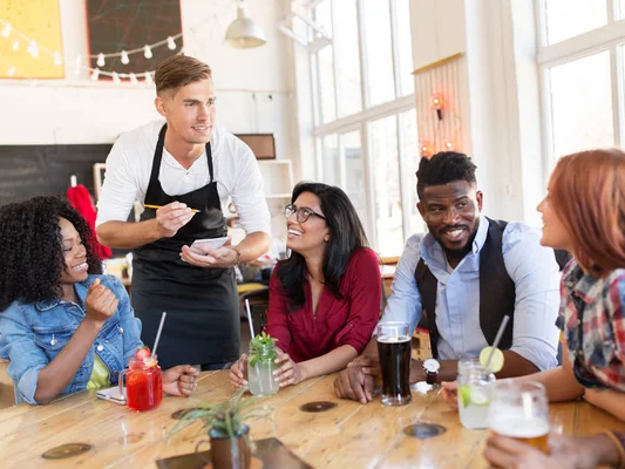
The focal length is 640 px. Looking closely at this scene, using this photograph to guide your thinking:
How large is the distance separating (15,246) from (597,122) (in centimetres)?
401

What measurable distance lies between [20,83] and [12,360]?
6.53 meters

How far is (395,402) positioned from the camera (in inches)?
63.5

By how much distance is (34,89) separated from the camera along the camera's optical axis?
7591 mm

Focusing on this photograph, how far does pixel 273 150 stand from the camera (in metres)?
8.67

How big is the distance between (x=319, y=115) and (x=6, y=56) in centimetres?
389

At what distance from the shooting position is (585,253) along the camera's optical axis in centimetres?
130

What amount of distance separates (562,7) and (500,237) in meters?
3.41

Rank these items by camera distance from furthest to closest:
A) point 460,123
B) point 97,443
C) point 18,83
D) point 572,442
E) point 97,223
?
point 18,83 > point 460,123 > point 97,223 > point 97,443 > point 572,442

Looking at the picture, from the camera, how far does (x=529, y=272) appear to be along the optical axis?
2002 mm

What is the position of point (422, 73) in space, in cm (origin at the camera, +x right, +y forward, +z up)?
(101, 584, 148)

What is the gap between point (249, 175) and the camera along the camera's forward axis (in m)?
2.89

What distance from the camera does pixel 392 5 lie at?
22.5 feet

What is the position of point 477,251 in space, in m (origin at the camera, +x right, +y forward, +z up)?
(0.55, 2.12, -0.06)

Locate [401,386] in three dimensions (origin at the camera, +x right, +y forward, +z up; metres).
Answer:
(0.23, 1.62, -0.38)

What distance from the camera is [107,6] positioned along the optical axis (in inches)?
307

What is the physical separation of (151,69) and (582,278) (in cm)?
746

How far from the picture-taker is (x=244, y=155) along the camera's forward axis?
287 cm

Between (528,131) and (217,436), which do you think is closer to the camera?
(217,436)

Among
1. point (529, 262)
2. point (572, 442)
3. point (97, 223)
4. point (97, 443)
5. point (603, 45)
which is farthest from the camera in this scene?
point (603, 45)

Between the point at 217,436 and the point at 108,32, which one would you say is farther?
the point at 108,32

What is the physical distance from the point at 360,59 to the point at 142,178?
5.33 metres

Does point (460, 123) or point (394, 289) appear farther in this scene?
point (460, 123)
